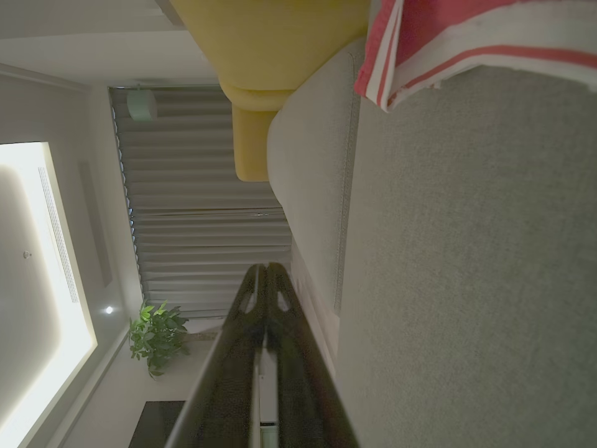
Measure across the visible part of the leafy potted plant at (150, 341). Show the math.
Real size ≈ 71.1 cm
Edge pixels: (132, 356), (182, 317)
Apparent size = sqrt((182 - 132)^2 + (356 - 317)^2) = 63 px
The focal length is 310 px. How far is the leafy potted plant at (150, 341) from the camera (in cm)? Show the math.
Distance from the camera = focal length * real size / apparent size = 310 * 71.1 / 63 = 349.9 cm
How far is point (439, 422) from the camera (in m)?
0.194
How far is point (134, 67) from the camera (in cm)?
237.3
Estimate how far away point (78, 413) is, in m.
2.889
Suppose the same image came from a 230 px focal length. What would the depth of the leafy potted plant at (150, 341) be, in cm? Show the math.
Distance from the camera = focal length * real size / apparent size = 230 * 71.1 / 63 = 259.6 cm
